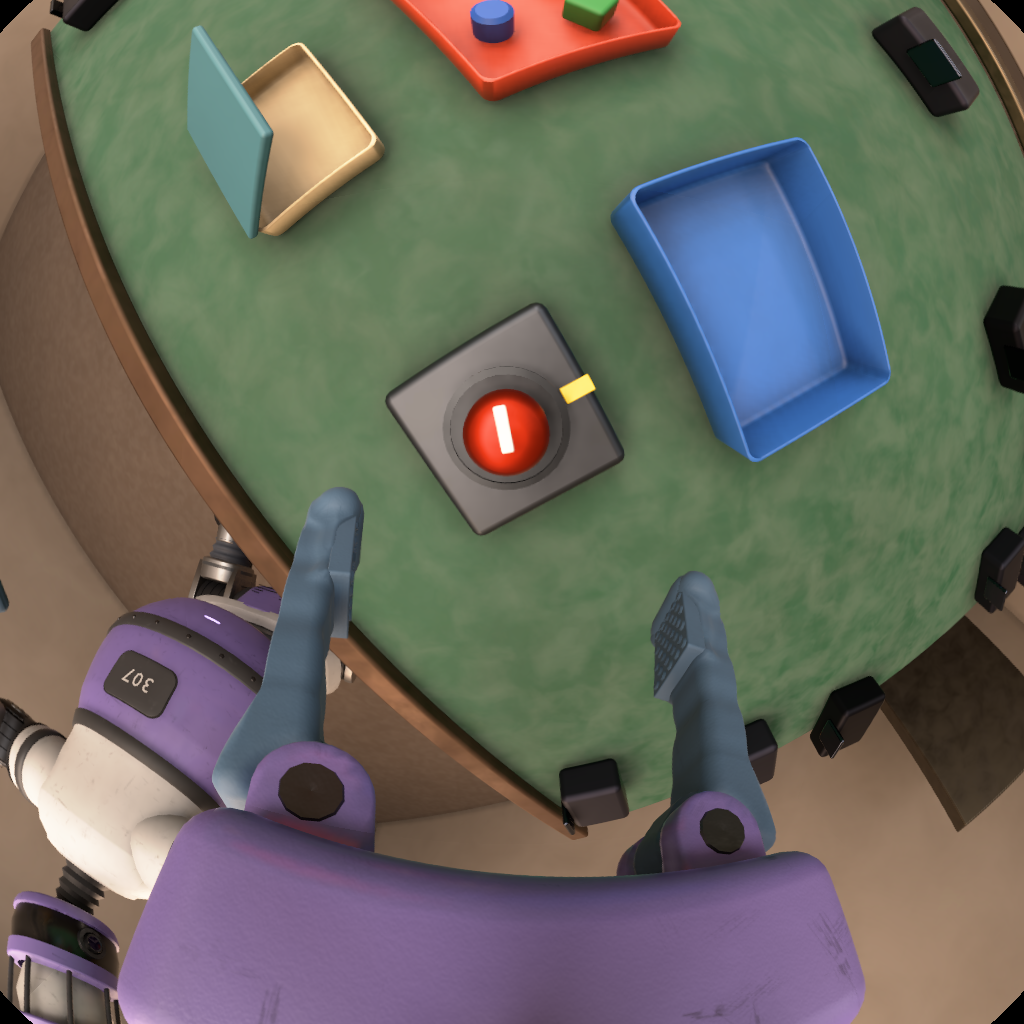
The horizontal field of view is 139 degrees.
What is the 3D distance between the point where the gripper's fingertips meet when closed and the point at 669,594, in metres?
0.05

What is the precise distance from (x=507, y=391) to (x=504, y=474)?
0.05 m

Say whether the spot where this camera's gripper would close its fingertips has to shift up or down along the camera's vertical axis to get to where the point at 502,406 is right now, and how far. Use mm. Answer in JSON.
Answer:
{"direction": "up", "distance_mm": 81}

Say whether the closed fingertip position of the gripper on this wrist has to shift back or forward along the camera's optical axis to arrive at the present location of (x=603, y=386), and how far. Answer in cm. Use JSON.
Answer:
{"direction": "forward", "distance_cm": 16.6}

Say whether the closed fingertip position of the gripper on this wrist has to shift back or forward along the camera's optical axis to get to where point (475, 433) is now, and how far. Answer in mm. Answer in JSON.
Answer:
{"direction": "forward", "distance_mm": 124}

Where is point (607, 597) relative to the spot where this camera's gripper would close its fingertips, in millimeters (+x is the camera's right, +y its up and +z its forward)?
(86, -61, 246)

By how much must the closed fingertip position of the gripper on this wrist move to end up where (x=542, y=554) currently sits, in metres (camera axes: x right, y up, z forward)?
(0.024, -0.018, 0.226)

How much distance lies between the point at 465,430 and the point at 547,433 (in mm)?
52

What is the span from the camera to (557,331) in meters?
0.26

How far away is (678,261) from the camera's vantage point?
0.839 feet

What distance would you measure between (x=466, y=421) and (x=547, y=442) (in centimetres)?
5.3

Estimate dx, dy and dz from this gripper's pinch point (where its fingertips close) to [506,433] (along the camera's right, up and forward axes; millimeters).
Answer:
(-5, 65, 117)

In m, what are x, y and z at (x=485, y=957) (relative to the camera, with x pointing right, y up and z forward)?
(-0.002, -0.041, 0.023)

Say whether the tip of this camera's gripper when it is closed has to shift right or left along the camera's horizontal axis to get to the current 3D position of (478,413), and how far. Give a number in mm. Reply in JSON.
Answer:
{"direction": "left", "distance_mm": 23}

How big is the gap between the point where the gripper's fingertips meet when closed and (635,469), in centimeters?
22.3

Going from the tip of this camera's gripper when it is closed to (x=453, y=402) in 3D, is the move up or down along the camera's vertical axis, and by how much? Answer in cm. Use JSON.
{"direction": "up", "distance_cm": 9.0}

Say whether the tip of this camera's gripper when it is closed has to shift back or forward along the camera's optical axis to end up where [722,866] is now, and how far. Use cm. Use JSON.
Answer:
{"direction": "back", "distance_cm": 9.8}

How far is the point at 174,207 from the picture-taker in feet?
0.72

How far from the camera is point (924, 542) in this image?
362mm

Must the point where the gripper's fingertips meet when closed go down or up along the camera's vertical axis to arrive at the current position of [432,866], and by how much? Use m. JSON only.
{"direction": "down", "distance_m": 0.020}
